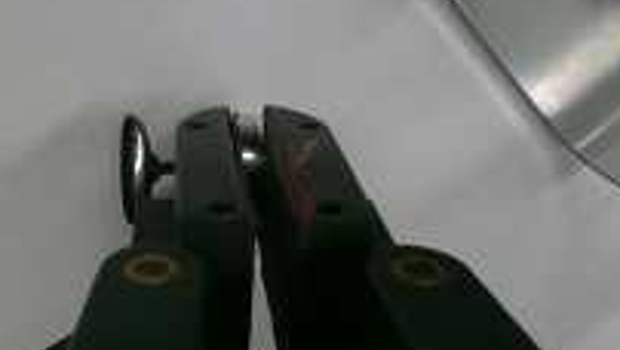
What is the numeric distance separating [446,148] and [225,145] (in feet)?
0.17

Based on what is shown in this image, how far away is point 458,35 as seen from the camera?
127 mm

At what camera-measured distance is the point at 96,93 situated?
114 mm

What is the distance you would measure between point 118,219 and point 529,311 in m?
0.08

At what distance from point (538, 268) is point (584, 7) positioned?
4.9 cm

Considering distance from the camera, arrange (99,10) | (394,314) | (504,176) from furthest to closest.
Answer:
(504,176)
(99,10)
(394,314)

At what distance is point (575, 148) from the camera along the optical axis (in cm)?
13.4

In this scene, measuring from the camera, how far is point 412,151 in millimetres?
128

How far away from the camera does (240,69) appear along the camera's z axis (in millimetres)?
119

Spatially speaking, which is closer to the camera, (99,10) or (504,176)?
(99,10)

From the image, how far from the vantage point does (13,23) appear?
0.357 feet

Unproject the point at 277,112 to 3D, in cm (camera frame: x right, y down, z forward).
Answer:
(-0.6, -1.1, 11.3)

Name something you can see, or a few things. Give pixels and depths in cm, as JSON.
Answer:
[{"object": "box", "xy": [514, 35], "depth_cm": 12.8}, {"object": "small silver cufflink", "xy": [142, 164], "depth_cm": 11.3}]

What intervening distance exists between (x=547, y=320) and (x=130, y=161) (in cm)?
8.4

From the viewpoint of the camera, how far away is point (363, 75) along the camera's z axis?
4.88 inches

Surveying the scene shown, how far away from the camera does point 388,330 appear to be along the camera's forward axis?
0.226ft

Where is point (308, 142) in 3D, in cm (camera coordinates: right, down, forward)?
(-0.1, -0.4, 9.2)

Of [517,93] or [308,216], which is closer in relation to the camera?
[308,216]
